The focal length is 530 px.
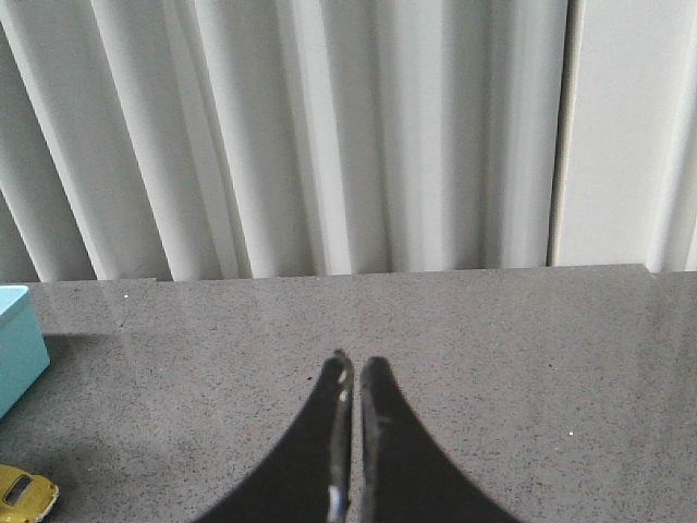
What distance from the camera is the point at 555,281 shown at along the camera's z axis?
26.91 inches

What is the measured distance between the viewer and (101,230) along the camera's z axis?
77.3cm

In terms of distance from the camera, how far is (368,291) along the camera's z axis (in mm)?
711

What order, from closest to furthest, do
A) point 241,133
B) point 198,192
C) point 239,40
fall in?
1. point 239,40
2. point 241,133
3. point 198,192

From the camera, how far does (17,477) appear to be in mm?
456

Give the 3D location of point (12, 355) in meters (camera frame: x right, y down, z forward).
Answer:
(-0.366, 0.114, 0.579)

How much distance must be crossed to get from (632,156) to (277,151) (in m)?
0.43

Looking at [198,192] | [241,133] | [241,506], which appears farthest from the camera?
[198,192]

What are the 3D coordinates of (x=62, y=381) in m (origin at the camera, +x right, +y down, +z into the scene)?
(-0.329, 0.149, 0.610)

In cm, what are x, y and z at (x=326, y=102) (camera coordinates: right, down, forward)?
(-3.2, -17.8, 64.7)

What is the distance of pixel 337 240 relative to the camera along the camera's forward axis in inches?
29.18

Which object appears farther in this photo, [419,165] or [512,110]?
[419,165]

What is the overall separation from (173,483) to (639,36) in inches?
25.18

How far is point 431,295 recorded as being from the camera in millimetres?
688

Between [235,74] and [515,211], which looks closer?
[235,74]

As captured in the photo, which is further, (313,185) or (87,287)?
(87,287)

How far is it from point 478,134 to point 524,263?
19.0 cm

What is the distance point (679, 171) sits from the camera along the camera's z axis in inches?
24.26

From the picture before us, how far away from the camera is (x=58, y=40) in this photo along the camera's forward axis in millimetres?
652

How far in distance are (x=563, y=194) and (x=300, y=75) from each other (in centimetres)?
35.7

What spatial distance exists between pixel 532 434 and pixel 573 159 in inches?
13.24

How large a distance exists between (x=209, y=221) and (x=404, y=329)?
13.10 inches

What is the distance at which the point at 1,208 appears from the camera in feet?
2.54
